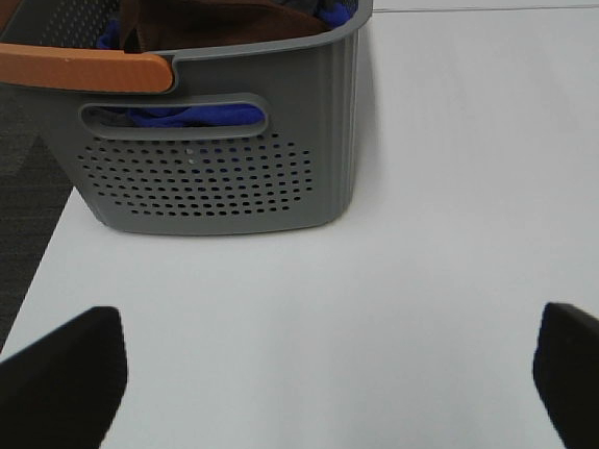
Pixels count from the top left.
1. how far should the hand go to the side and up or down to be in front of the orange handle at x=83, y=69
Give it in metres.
0.142 meters to the left, then 0.040 meters up
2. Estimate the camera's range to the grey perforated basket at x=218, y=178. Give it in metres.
about 0.392 meters
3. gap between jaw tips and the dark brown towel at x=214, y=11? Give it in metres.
about 0.423 meters
